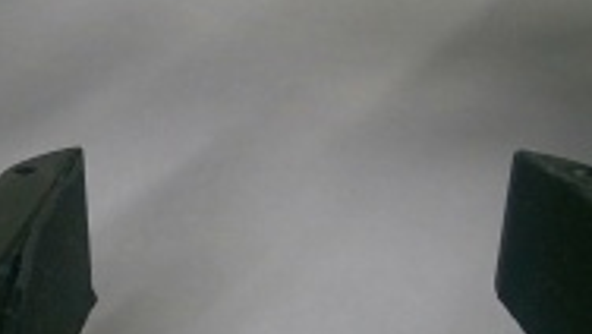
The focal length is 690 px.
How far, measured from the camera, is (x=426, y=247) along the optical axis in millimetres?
185

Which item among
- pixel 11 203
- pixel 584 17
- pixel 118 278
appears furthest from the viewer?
pixel 584 17

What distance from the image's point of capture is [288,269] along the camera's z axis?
16.6cm

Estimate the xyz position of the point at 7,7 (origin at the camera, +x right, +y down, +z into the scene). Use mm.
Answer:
(-74, -41, 170)

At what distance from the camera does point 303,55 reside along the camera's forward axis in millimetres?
201

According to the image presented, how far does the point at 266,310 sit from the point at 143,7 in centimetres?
8.9

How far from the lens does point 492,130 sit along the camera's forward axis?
21.6 centimetres

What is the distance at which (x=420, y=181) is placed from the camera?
0.20 m

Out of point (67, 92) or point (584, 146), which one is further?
point (584, 146)

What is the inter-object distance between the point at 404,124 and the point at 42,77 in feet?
0.34

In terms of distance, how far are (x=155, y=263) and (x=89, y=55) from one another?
0.06 metres

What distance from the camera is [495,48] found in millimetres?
236

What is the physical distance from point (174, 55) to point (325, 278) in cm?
7.2

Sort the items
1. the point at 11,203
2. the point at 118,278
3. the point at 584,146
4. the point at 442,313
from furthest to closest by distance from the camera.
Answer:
the point at 584,146 > the point at 442,313 > the point at 118,278 > the point at 11,203

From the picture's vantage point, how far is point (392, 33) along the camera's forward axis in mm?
220

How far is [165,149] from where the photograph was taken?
16.8cm

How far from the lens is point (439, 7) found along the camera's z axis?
0.23 metres

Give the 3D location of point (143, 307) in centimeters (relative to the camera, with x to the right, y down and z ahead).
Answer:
(-3.4, 3.1, 14.7)

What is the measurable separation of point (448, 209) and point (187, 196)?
0.245ft

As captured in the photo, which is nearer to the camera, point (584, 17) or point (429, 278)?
point (429, 278)

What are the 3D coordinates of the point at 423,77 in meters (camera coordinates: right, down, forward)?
(0.038, -0.027, 0.216)

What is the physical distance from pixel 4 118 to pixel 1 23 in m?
0.03

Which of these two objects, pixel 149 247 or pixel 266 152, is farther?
pixel 266 152
